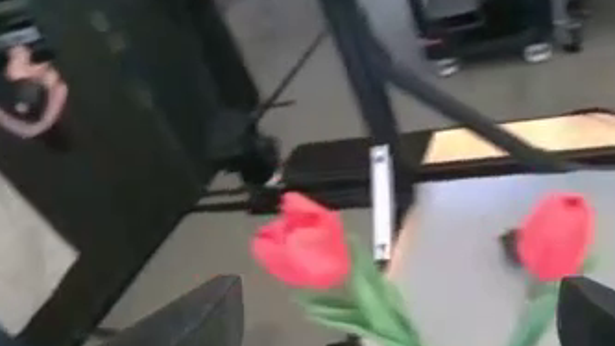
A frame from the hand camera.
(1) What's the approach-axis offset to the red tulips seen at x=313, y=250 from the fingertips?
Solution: 20.8 cm
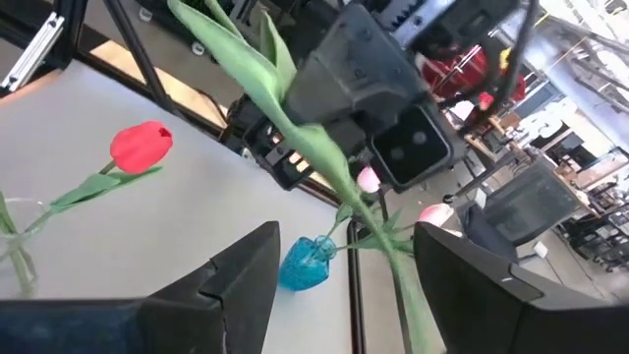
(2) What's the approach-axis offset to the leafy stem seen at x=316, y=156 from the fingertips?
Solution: 3.2 cm
